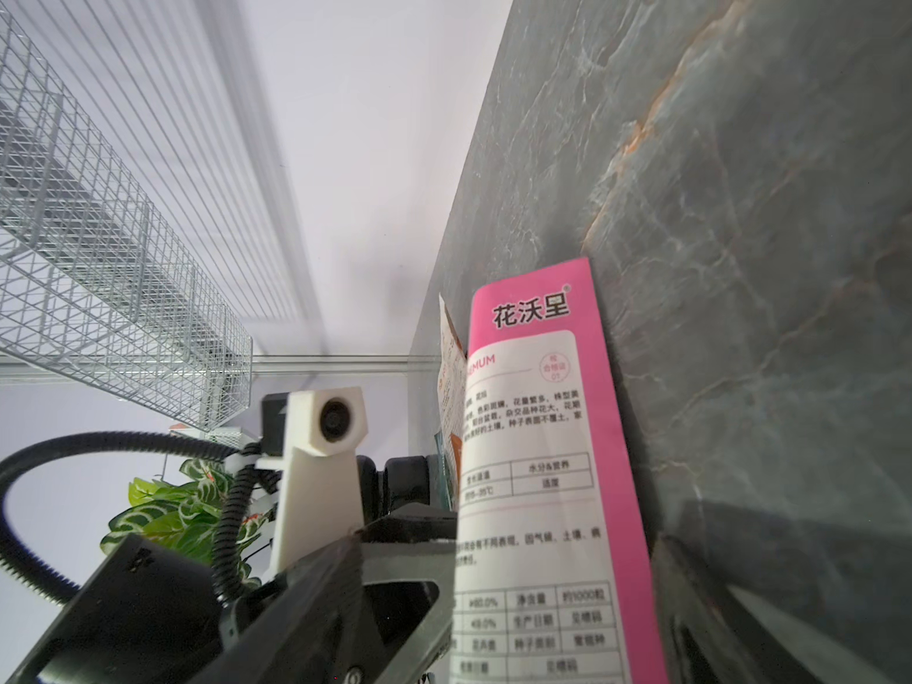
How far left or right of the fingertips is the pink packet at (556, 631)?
About 1.2 centimeters right, I think.
